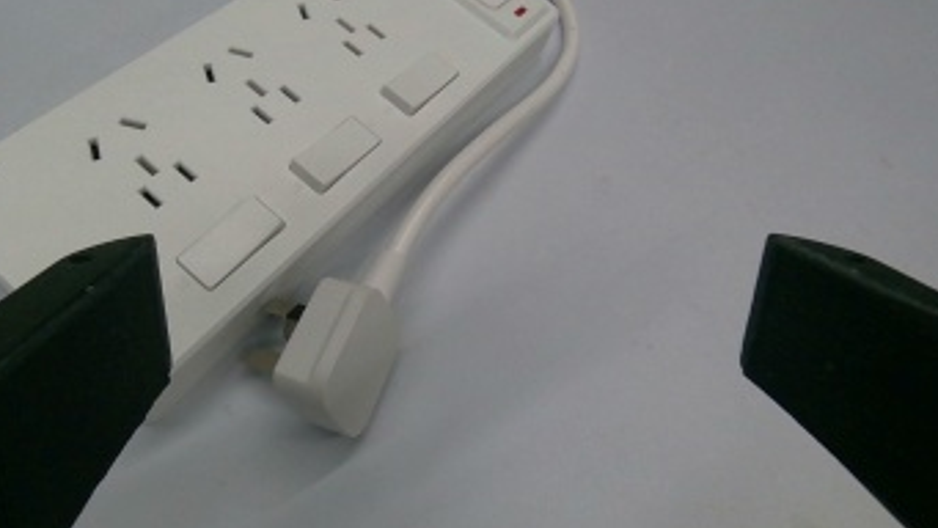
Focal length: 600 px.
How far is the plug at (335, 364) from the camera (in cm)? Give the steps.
True size ≈ 3.8 cm
Edges: (308, 420), (373, 289)
Size in the image = √((373 − 308)² + (420 − 289)²) = 146 px
Depth = focal length × true size ÷ size in the image = 600 × 3.8 ÷ 146 = 15.6 cm
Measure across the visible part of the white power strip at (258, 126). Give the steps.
True size ≈ 8.8 cm
Edges: (177, 37), (353, 230)
Size in the image = √((353 − 177)² + (230 − 37)²) = 261 px
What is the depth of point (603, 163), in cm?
24.0
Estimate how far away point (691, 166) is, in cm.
25.0
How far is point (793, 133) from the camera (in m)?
0.273
